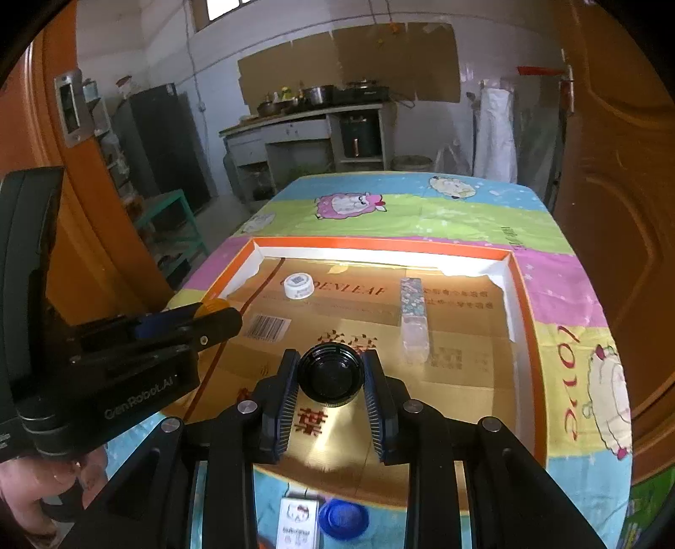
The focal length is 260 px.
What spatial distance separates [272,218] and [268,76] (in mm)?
2107

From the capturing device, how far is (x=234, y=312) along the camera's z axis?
0.16 metres

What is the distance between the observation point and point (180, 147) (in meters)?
2.05

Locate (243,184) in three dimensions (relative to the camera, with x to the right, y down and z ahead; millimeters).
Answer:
(-734, -855, 1931)

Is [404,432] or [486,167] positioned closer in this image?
[404,432]

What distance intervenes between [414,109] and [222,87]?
1.77m

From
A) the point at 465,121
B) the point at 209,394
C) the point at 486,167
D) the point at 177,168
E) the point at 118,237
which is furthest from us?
the point at 177,168

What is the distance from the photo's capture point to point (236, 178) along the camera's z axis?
204.4cm

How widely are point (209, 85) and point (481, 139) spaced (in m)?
2.45

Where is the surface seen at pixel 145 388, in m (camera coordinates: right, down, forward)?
(-0.067, 0.035, 0.070)

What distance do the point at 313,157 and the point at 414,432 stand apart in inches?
81.10

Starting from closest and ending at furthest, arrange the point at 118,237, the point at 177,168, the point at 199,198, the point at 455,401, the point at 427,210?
the point at 455,401
the point at 118,237
the point at 427,210
the point at 177,168
the point at 199,198

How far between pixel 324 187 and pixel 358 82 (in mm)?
1276

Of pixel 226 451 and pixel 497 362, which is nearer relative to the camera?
pixel 226 451

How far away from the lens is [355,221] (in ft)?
1.21

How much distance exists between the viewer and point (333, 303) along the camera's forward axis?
0.25 meters

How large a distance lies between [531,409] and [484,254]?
158 mm

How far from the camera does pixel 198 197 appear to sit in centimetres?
244.9

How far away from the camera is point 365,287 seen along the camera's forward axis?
0.846 ft

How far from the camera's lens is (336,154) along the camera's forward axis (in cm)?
154.2

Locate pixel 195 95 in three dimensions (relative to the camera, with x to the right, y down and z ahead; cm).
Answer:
(-140.9, -198.9, 184.2)

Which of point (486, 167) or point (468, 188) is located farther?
point (486, 167)

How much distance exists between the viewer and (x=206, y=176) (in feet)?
8.11
